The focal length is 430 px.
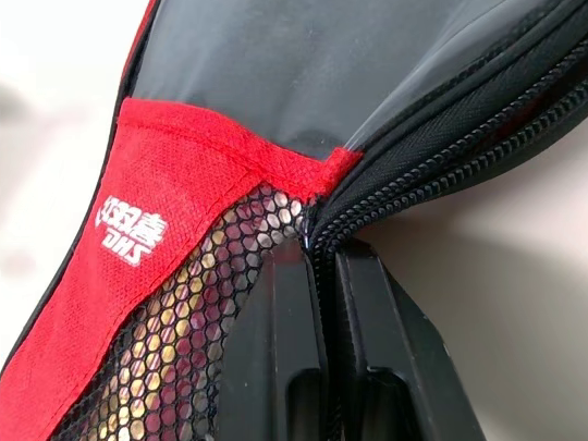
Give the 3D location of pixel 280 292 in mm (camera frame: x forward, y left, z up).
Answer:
(73, 2, -12)

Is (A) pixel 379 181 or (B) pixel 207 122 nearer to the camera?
(A) pixel 379 181

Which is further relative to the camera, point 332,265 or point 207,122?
point 207,122

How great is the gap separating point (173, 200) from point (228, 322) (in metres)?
0.038

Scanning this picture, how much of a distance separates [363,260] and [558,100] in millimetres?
45

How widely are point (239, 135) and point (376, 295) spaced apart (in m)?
0.065

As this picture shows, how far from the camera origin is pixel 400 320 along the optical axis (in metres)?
0.066

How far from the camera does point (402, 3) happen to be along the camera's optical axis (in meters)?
0.110

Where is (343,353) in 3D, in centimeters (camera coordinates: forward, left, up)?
(6.8, -0.8, -2.1)

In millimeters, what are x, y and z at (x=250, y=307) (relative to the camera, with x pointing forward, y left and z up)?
(73, 7, -15)

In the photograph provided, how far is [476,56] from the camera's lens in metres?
0.078

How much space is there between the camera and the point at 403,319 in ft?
0.222

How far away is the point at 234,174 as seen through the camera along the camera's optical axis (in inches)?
4.35

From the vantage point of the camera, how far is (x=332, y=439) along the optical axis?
0.069 meters

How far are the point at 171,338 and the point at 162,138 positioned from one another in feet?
0.188

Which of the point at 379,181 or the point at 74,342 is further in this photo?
the point at 74,342

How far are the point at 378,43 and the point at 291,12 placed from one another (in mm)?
33

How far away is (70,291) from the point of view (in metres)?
0.129

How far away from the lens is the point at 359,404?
6.5cm

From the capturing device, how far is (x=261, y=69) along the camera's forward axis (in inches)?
4.99

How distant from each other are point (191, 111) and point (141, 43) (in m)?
0.059
